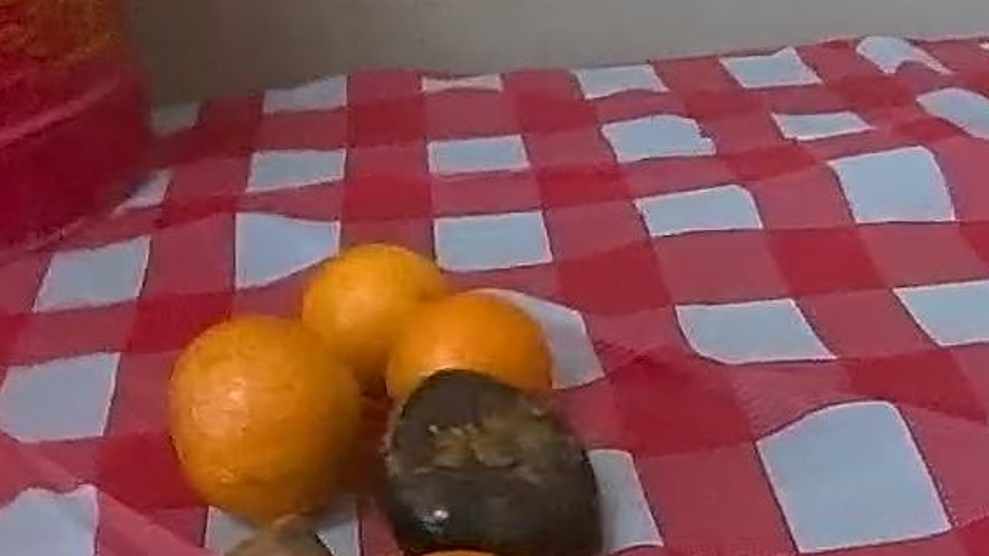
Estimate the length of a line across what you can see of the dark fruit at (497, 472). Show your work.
Physical span ≈ 3.7 cm
Edge pixels: (383, 451), (597, 491)
Span in the image = √((597 - 383)² + (491 - 451)²) = 218 px
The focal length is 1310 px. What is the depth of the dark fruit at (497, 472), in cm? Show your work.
Depth = focal length · physical span / span in the image = 1310 · 3.7 / 218 = 22.2 cm
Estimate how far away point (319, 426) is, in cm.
23.0
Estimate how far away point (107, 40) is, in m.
0.37
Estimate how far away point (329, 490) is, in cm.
23.5
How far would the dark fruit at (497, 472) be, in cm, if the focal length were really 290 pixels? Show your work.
Depth = focal length · physical span / span in the image = 290 · 3.7 / 218 = 4.9 cm
